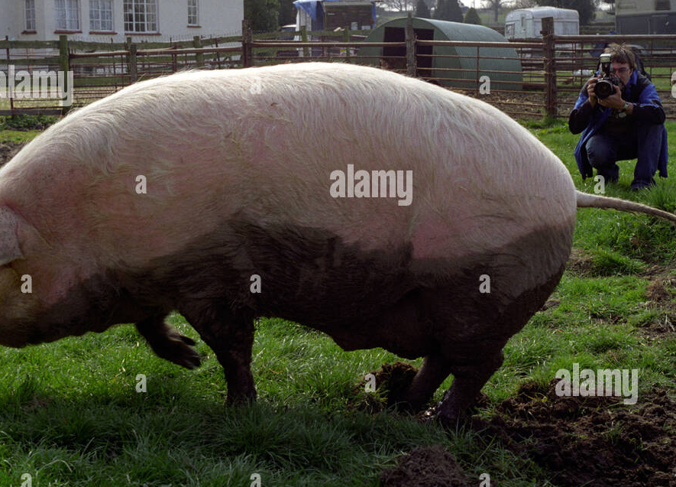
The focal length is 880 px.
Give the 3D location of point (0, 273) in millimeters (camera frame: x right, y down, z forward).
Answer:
(-1419, 124, 3766)

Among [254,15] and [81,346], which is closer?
[81,346]

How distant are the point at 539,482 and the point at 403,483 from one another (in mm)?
700

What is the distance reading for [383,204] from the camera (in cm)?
359

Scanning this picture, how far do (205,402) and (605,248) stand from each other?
373 cm

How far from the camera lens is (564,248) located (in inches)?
152

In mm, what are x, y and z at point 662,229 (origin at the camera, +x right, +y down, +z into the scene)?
(2488, -105, 6660)

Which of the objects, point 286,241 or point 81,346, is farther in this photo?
point 81,346

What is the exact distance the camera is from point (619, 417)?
4.11 m

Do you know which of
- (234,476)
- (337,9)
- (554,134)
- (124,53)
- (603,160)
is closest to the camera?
(234,476)

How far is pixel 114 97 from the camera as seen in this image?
3.87m

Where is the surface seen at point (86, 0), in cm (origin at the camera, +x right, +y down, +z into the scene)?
(-891, -862, 3139)

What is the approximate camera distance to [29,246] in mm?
3663

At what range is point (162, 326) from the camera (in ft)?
14.0

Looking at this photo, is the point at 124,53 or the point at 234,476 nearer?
the point at 234,476

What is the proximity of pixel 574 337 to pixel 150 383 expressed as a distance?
242cm

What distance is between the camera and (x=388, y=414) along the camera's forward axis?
3.89m

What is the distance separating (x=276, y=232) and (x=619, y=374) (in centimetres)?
205

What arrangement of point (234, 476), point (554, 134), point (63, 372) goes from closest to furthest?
point (234, 476), point (63, 372), point (554, 134)

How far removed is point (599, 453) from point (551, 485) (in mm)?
420

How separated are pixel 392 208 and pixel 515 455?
45.5 inches

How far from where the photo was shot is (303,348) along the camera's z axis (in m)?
4.84

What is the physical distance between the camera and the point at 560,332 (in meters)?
5.18
